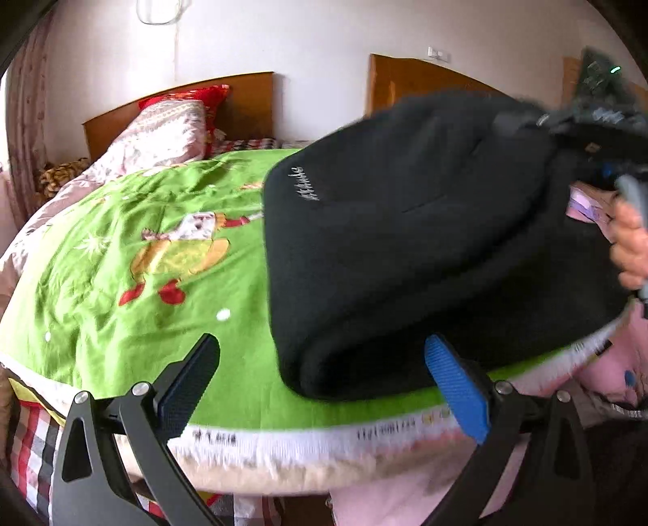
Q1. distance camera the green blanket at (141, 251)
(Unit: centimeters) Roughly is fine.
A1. 22 centimetres.

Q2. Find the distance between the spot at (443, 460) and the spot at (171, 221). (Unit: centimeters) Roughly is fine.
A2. 34 centimetres.

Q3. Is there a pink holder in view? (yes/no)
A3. No.

